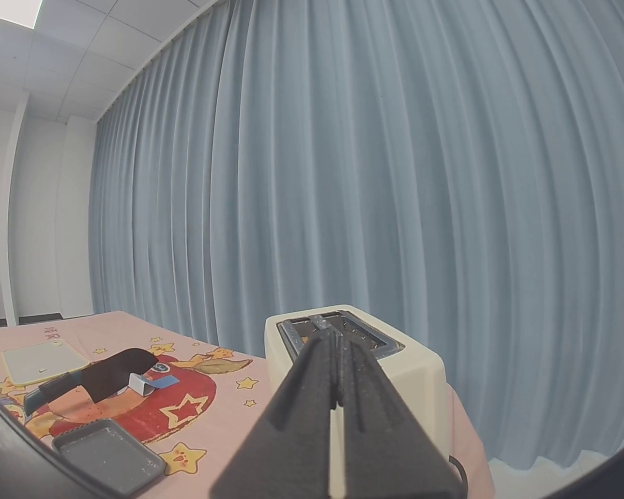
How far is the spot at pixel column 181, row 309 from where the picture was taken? Approx. 1.47 m.
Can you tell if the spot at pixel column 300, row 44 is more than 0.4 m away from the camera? Yes.
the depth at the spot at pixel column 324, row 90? Approx. 0.94 m.
